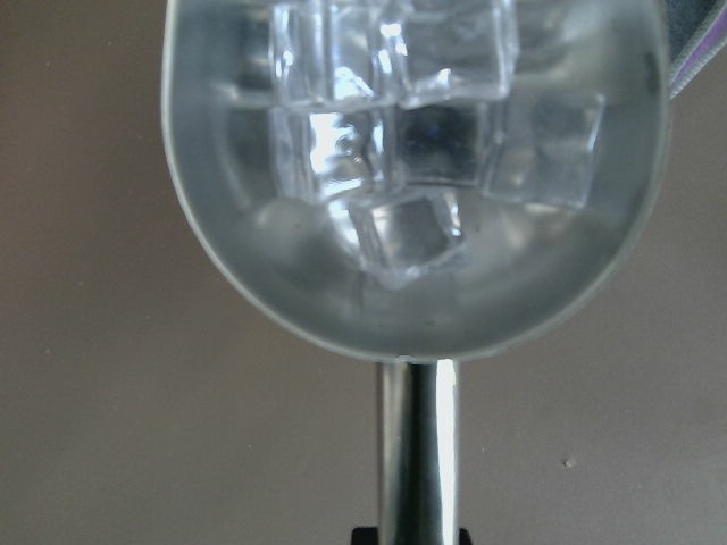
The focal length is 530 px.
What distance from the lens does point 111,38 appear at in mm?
279

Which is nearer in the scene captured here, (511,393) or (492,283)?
(492,283)

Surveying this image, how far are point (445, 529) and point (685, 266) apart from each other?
0.258 metres

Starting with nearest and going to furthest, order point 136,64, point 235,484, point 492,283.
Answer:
point 492,283 → point 136,64 → point 235,484

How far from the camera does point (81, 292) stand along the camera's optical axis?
29.0 centimetres

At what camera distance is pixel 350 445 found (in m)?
0.302

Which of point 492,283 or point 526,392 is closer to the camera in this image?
point 492,283

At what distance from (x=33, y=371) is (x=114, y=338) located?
0.161 feet

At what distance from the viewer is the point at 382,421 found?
0.119 metres

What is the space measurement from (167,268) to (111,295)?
34 mm

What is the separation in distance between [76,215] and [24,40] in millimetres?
96

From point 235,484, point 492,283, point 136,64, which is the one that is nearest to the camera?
point 492,283

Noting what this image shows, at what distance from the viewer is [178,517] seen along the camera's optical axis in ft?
0.993

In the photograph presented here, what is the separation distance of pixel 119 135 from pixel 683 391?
35.0 centimetres

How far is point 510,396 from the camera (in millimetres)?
303

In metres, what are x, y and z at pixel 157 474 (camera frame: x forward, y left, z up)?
(0.300, 0.119, -0.116)

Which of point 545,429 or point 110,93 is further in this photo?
point 545,429

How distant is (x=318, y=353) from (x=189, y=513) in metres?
0.120

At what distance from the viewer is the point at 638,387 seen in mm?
305

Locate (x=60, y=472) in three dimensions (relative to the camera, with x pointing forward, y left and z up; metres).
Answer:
(0.298, 0.173, -0.115)

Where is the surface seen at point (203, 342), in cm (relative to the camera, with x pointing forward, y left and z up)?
(29.5, 9.0, -4.0)

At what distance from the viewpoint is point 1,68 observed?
0.279 metres

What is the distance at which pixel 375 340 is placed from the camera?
157mm
